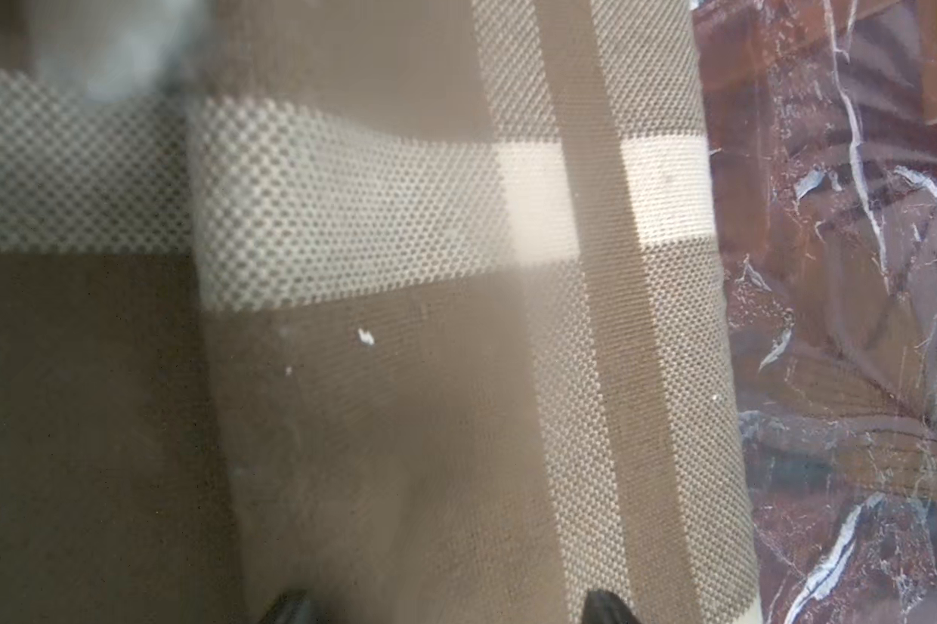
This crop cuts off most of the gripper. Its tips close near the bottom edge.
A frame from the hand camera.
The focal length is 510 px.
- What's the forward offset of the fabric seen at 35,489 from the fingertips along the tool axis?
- The fabric seen at 35,489: 0.6 centimetres.
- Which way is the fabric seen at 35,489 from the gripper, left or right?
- I'd say left.
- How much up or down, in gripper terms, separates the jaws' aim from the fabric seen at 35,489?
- Should be 2.2 centimetres up.
